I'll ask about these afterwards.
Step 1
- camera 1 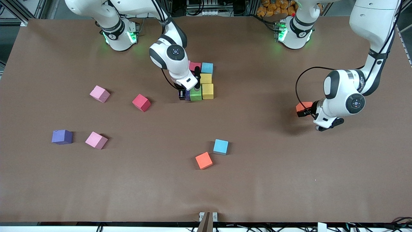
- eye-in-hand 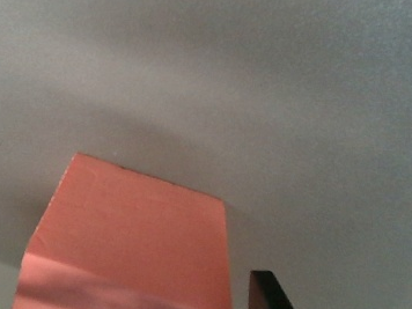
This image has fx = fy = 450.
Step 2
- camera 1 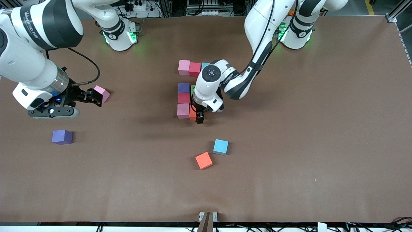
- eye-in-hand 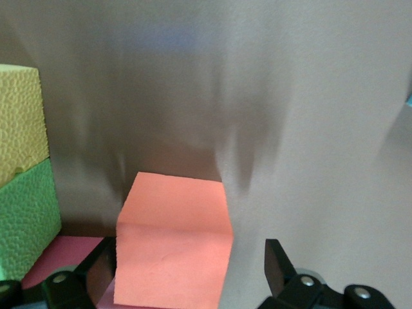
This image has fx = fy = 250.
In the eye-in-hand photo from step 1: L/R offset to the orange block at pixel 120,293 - Right by 0.3 centimeters.
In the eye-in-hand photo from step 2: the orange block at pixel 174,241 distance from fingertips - 4.3 centimeters.
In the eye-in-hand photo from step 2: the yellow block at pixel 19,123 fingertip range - 12.8 centimeters.
